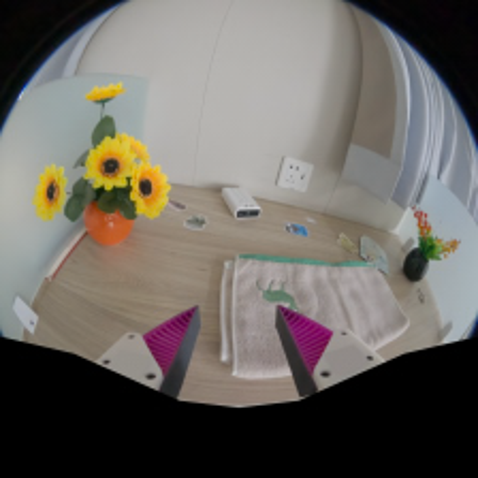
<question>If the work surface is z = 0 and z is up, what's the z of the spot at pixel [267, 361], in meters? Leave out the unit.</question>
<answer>0.020</answer>
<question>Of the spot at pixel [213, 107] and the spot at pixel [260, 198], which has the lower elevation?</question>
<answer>spot at pixel [260, 198]</answer>
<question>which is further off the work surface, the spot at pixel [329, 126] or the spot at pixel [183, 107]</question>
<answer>spot at pixel [329, 126]</answer>
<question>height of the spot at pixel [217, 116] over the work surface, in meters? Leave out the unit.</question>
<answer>0.209</answer>
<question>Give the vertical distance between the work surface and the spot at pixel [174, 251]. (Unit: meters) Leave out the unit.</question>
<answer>0.000</answer>
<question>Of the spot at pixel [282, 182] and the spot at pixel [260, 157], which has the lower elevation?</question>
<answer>spot at pixel [282, 182]</answer>
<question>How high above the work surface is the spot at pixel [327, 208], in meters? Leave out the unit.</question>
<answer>0.020</answer>
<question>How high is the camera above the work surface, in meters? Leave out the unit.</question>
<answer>0.231</answer>
